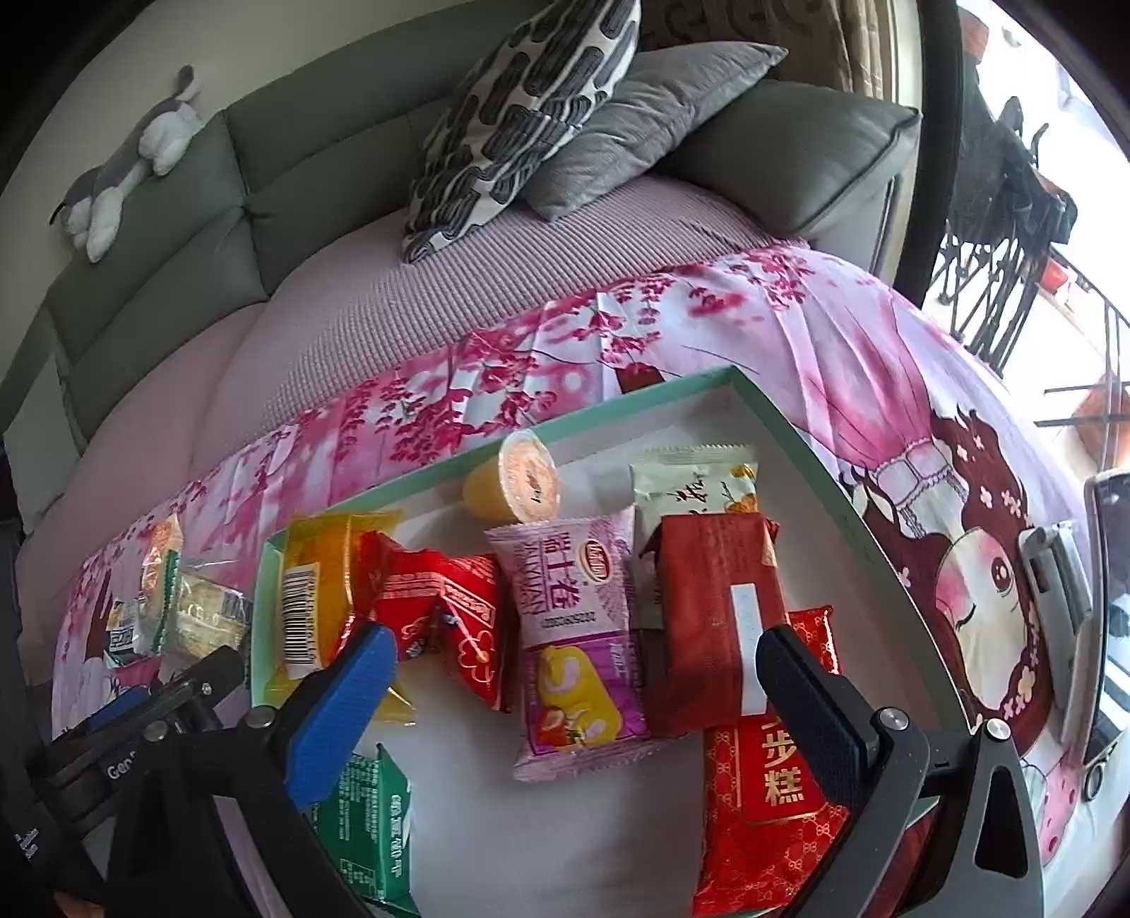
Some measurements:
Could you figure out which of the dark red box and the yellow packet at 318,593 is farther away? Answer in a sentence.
Between the dark red box and the yellow packet at 318,593, the more distant from the lens is the yellow packet.
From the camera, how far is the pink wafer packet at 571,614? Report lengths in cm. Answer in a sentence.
The pink wafer packet at 571,614 is at a depth of 15.0 centimeters.
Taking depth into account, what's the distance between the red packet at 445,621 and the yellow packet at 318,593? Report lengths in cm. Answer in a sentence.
Measured in 3D, the distance from the red packet at 445,621 to the yellow packet at 318,593 is 6.3 centimeters.
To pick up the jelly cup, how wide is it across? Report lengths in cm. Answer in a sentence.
A grasp on the jelly cup requires a jaw opening of about 4.8 centimeters.
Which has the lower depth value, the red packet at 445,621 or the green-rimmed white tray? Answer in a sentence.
Comparing the red packet at 445,621 with the green-rimmed white tray, the nearer to the camera is the red packet.
